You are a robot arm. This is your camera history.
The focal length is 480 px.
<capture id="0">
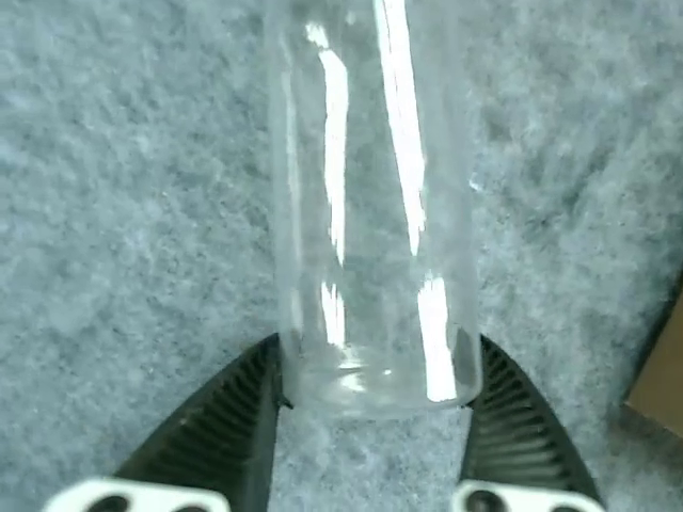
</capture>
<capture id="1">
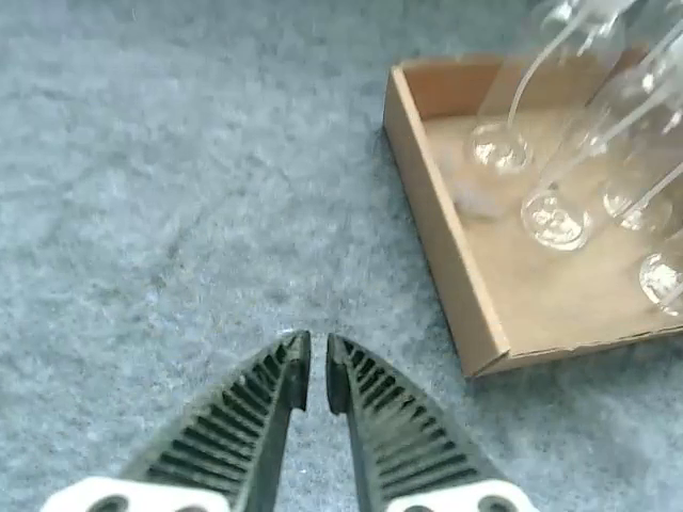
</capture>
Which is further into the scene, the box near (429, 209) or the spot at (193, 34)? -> spot at (193, 34)
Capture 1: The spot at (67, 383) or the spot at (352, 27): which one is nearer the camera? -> spot at (67, 383)
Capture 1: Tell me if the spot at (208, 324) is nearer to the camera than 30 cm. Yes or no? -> Yes
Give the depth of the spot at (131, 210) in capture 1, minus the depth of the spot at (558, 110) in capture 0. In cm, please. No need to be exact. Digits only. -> 10
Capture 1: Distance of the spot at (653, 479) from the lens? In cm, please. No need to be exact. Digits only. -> 20
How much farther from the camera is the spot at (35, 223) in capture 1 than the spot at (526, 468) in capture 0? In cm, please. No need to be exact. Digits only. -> 14
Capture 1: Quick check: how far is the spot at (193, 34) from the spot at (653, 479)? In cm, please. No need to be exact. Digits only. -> 33
